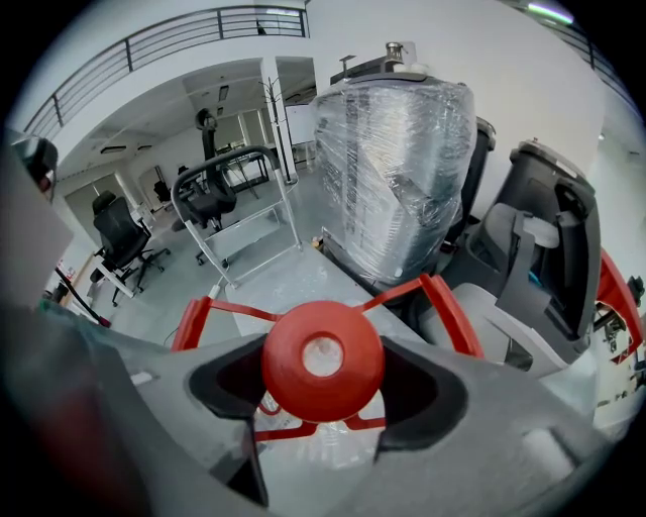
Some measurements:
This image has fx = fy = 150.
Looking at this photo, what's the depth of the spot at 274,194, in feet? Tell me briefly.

7.4 feet or so.

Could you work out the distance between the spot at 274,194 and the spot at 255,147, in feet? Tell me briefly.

Around 6.1 feet.

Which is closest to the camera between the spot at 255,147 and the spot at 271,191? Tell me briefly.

The spot at 255,147 is in front.

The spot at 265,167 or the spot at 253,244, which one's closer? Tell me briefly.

Looks like the spot at 253,244.

